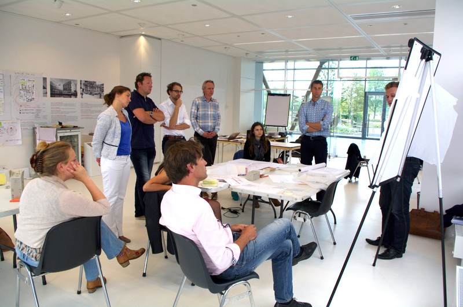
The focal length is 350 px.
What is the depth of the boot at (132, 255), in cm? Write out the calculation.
Opposite edges: (120, 264), (143, 247)
Real size ≈ 23.3 cm
Size in pixels = √((143 − 120)² + (264 − 247)²) = 29 px
Depth = focal length × real size ÷ size in pixels = 350 × 23.3 ÷ 29 = 281.2 cm
